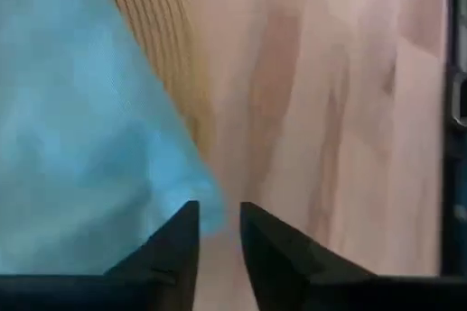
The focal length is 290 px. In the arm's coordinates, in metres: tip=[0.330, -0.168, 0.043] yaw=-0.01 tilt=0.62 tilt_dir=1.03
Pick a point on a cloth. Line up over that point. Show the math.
Cloth: pixel (51, 167)
Spot straight below the gripper: (181, 216)
Offset right in the image: about -0.064 m
Offset up in the image: about 0.022 m
Image right, in the arm's axes = (cos(yaw), sin(yaw)) = (cos(-0.01), sin(-0.01)) = (1.000, -0.010)
Image up, in the arm's axes = (-sin(yaw), cos(yaw)) = (0.010, 1.000)
Move = offset right * image right + offset up * image up = -0.064 * (1.000, -0.010) + 0.022 * (0.010, 1.000) = (-0.064, 0.023) m
Target = tip + move = (0.330, -0.168) + (-0.064, 0.023) = (0.266, -0.145) m
Distance to move = sqrt((-0.064)^2 + 0.023^2) = 0.068 m
Lined up already (within 0.02 m)? 0.068 >= 0.02, so no
